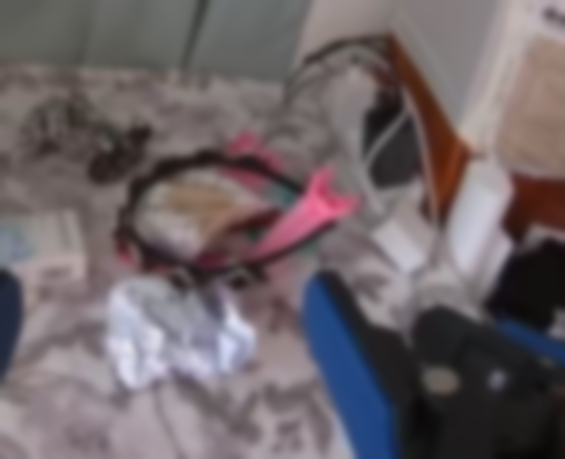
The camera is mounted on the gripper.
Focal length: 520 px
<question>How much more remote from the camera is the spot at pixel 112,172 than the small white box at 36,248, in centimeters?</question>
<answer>Around 8 cm, I think.</answer>
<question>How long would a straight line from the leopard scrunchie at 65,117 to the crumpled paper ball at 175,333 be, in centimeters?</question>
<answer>Close to 22 cm.</answer>
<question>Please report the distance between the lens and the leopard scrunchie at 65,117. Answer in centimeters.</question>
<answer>The leopard scrunchie at 65,117 sits about 40 cm away.</answer>
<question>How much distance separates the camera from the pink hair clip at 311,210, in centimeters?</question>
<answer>35 cm.</answer>
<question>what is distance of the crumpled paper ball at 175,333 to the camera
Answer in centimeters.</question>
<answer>About 28 cm.</answer>
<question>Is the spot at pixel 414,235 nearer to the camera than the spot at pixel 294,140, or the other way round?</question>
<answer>The spot at pixel 414,235 sits closer.</answer>
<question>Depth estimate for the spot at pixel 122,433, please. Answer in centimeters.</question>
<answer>Looks like 28 cm.</answer>
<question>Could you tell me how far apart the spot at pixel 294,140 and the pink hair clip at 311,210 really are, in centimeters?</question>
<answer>Looks like 20 cm.</answer>
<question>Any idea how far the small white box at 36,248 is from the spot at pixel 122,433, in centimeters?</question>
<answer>That's roughly 14 cm.</answer>
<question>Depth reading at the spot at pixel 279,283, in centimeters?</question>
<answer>It's about 40 cm away.</answer>
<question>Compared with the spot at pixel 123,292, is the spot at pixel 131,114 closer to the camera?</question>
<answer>no</answer>
